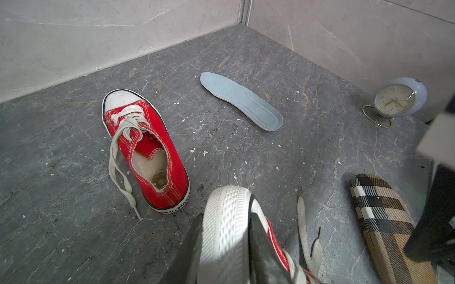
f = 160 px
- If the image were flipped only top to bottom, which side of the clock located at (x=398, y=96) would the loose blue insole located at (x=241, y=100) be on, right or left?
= left
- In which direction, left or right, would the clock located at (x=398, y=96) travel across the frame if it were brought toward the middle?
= left
